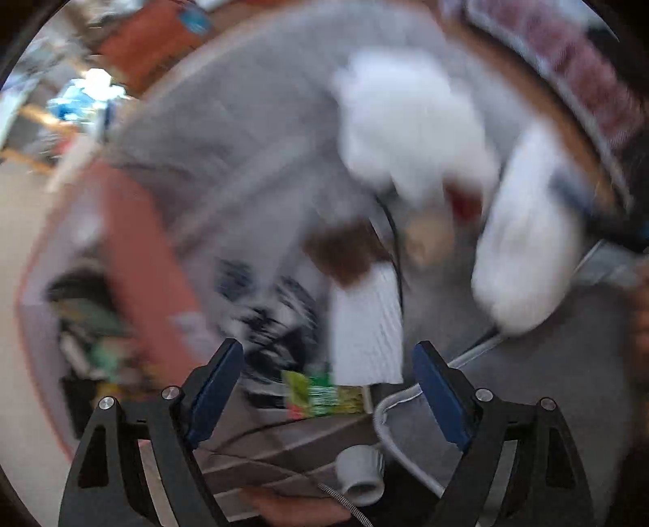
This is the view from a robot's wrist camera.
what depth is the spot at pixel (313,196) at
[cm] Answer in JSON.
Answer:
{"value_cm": 23.3}
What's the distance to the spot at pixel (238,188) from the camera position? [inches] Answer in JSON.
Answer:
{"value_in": 9.3}
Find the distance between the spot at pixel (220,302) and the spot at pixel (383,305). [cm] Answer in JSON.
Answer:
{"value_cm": 15.7}
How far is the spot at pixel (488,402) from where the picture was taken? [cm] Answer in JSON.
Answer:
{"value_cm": 6.1}
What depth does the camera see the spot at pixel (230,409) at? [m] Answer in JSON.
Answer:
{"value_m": 0.238}
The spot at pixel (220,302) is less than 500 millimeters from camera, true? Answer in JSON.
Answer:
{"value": true}
